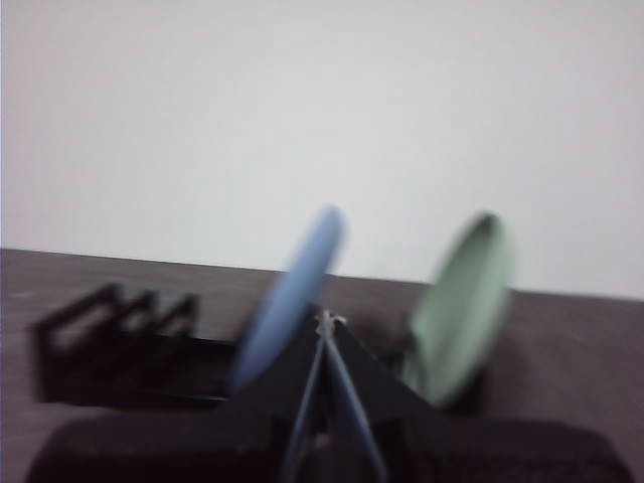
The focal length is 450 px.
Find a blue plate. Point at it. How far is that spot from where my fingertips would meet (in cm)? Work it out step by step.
Where the fingertips would meet: at (329, 327), depth ~ 13.4 cm
Blue plate: at (287, 302), depth ~ 35.0 cm
Ahead = object depth - fingertip depth = 35.0 - 13.4 = 21.6 cm
Right of the fingertips ~ -3.3 cm
Down from the fingertips ~ 2.2 cm
Distance = sqrt(ahead**2 + right**2 + down**2) = sqrt(21.6**2 + (-3.3)**2 + 2.2**2) = 22.0 cm
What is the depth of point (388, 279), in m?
0.800
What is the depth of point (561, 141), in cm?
69.9
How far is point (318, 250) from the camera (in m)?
0.368
